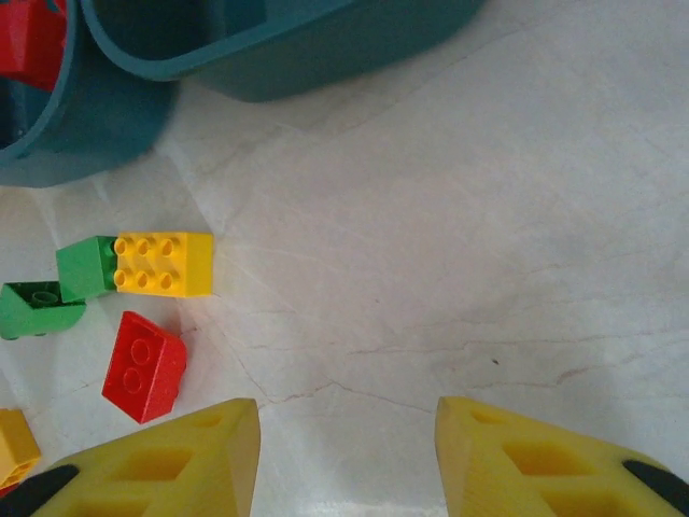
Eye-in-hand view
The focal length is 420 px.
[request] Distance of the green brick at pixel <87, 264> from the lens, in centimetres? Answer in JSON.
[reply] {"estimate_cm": 23.5}
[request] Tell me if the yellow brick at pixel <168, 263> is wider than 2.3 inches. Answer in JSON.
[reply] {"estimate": false}
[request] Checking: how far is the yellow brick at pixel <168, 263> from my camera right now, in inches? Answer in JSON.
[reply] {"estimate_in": 8.0}
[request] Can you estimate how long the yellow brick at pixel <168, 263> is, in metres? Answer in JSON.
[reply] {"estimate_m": 0.050}
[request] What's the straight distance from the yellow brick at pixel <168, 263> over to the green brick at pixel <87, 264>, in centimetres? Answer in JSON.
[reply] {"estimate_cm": 6.6}
